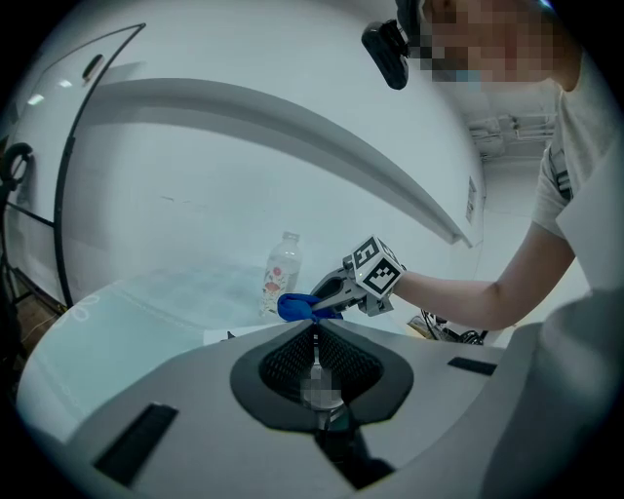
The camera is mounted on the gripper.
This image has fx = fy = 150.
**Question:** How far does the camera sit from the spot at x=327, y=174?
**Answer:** 723 mm

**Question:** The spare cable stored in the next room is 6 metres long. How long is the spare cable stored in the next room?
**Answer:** The spare cable is 6 metres long.

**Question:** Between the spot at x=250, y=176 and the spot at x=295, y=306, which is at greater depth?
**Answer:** The spot at x=250, y=176

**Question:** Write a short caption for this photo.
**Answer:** A person wearing a head-mounted device uses a hand-held gripper near a blue object and a bottle on a table.

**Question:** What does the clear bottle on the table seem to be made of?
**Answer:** Glass or clear plastic

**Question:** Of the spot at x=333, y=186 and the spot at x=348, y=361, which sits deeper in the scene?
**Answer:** The spot at x=333, y=186

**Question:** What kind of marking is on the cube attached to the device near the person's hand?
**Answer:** Black-and-white square marker patterns

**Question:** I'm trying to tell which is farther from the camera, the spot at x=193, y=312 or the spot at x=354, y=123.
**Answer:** The spot at x=354, y=123

